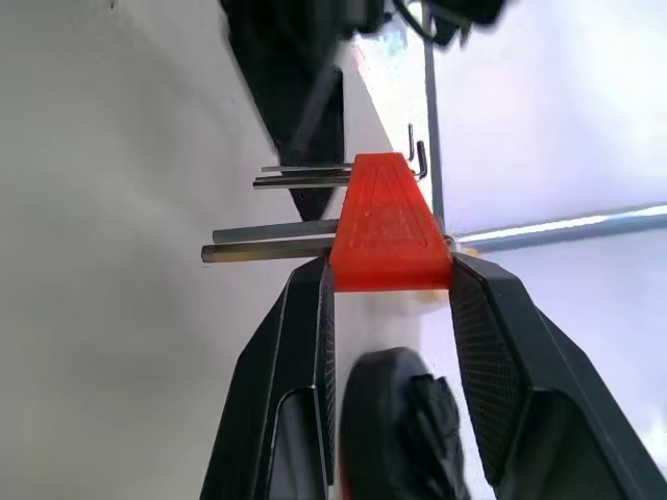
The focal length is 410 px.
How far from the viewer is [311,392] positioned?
60 millimetres

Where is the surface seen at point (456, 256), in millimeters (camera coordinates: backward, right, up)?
(-96, 30, -2)

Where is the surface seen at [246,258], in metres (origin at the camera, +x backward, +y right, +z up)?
(-0.112, -0.022, -0.002)

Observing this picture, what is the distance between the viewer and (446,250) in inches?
3.85

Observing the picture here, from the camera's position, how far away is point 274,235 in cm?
11.3

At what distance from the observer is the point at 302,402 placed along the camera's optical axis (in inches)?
2.39

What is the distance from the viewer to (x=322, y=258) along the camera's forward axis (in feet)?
0.314

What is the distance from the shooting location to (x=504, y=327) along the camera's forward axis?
0.066m

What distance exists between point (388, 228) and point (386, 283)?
0.018 m

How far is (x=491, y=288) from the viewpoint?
0.244ft

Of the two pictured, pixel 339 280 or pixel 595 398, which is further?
pixel 339 280

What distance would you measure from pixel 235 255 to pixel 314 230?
0.89 inches

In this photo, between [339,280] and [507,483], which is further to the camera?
[339,280]

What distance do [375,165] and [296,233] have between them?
42 mm

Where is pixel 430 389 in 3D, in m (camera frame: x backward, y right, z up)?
(-0.423, 0.106, -0.143)

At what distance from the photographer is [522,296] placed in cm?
7.2

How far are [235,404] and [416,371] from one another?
1.398ft

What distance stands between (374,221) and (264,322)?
48 mm

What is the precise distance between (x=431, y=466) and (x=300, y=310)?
376 millimetres

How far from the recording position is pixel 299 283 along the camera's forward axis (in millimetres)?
82
